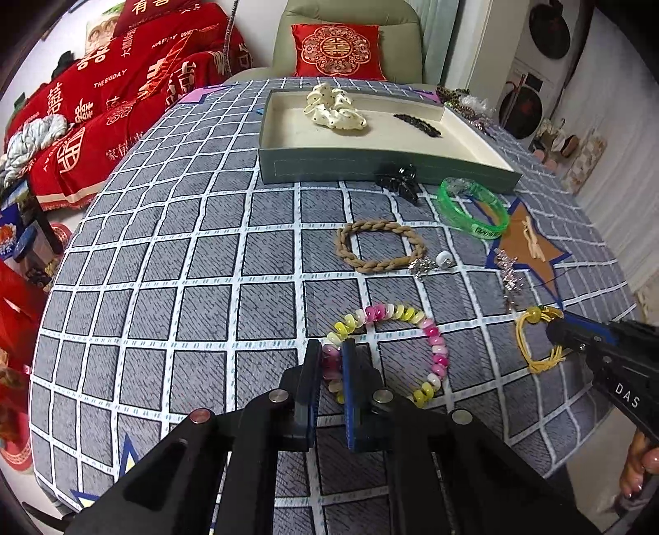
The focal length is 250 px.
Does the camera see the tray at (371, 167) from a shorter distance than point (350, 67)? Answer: Yep.
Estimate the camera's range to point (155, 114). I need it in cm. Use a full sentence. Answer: From the viewpoint of this photo, point (155, 114) is 68.2 centimeters away.
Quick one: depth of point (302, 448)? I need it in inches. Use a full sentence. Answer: The depth of point (302, 448) is 2.4 inches.
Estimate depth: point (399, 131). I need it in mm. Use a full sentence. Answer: The z-distance from the camera to point (399, 131) is 290 millimeters.
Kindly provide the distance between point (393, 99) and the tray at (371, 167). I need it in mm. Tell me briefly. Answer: Straight-line distance, point (393, 99) to the tray at (371, 167): 229 millimeters.
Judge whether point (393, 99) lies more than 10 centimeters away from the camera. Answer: Yep.
